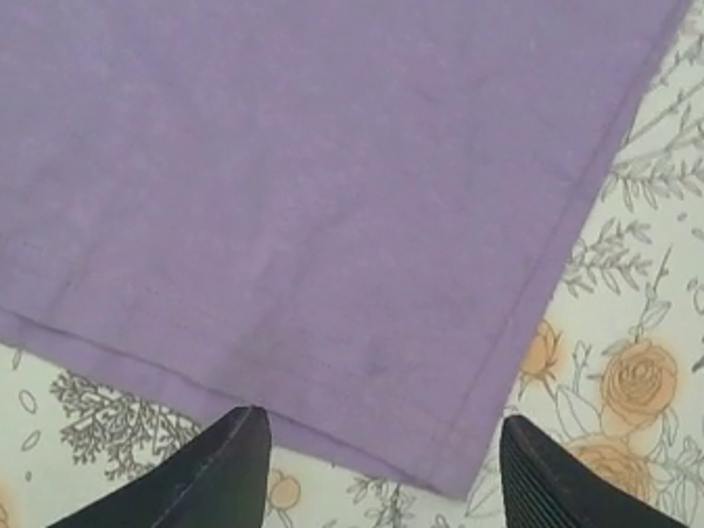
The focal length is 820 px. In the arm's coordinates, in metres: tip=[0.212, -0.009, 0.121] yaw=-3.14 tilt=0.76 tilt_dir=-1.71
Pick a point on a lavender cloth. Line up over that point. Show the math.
Lavender cloth: pixel (226, 115)
Where the gripper would land: (333, 346)
Offset right in the image ≈ -0.032 m
Offset up in the image ≈ 0.071 m
Image right, in the arm's axes = (cos(yaw), sin(yaw)) = (cos(-3.14), sin(-3.14)) = (-1.000, -0.002)
Image up, in the arm's axes = (-sin(yaw), cos(yaw)) = (0.002, -1.000)
Move = offset right × image right + offset up × image up = -0.032 × (-1.000, -0.002) + 0.071 × (0.002, -1.000) = (0.032, -0.071) m
Goal = tip + move = (0.212, -0.009) + (0.032, -0.071) = (0.244, -0.080) m
Length of the move = √(0.032² + (-0.071)²) = 0.078 m
Lined up before moving (within 0.02 m)? 0.078 ≥ 0.02, so no
